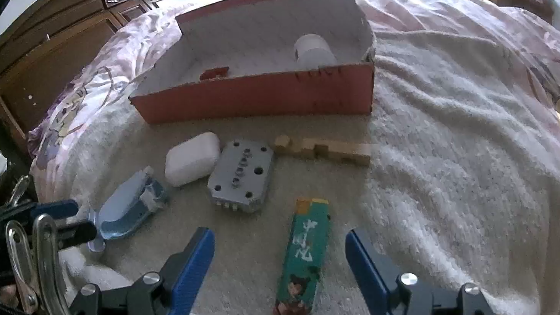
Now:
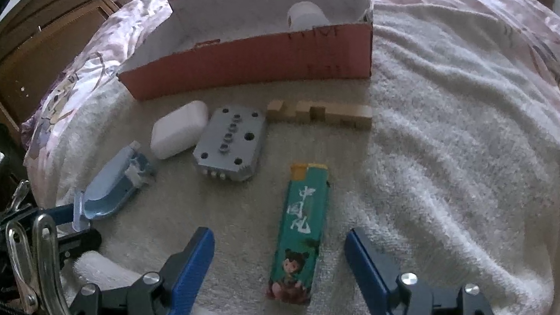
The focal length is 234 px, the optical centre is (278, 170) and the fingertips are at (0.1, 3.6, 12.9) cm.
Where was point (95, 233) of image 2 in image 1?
[111, 252]
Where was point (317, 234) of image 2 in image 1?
[318, 262]
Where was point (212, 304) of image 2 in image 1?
out of view
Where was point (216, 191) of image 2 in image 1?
[228, 221]
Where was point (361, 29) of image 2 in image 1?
[363, 69]
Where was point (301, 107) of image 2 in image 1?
[306, 144]
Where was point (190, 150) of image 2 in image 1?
[202, 180]
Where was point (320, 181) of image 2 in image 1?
[322, 214]
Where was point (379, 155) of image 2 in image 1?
[376, 190]
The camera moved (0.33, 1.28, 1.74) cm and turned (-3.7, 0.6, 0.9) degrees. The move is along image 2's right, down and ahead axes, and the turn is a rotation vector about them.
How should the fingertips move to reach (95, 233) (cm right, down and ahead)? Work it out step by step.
In image 1: (111, 252)
Lens distortion: too large to triangulate
Depth ~ 15.0 cm
Right of the camera ~ -15.6 cm
Down from the camera ~ 5.4 cm
Offset = (right, down, depth) - fingertips = (-15.6, 5.4, 15.0) - (0.1, 3.6, 12.9) = (-15.7, 1.8, 2.1) cm
Between the fingers? no
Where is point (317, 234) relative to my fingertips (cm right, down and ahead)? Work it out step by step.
In image 1: (318, 262)
Lens distortion: too large to triangulate
Depth ~ 11.7 cm
Right of the camera = (x - centre x) * depth / focal length = (317 - 278) * 11.7 / 234 = 1.9 cm
Down from the camera = (y - centre y) * depth / focal length = (234 - 170) * 11.7 / 234 = 3.2 cm
Offset = (right, down, depth) - fingertips = (1.9, 3.2, 11.7) - (0.1, 3.6, 12.9) = (1.8, -0.4, -1.2) cm
Between the fingers? yes
